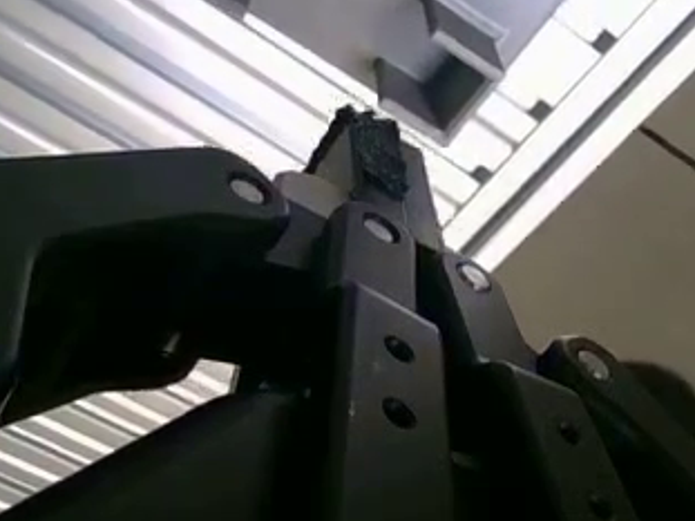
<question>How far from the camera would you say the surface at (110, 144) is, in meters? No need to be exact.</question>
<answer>I'd say 0.39 m.</answer>
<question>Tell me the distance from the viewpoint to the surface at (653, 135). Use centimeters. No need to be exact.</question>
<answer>125 cm.</answer>
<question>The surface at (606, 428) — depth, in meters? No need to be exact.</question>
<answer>I'd say 0.11 m.</answer>
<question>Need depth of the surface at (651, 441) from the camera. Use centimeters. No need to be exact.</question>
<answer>10 cm, roughly.</answer>
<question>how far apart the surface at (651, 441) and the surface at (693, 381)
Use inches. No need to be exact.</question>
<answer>Roughly 62 in in a straight line.</answer>
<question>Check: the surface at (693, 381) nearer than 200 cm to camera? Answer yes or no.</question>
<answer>yes</answer>
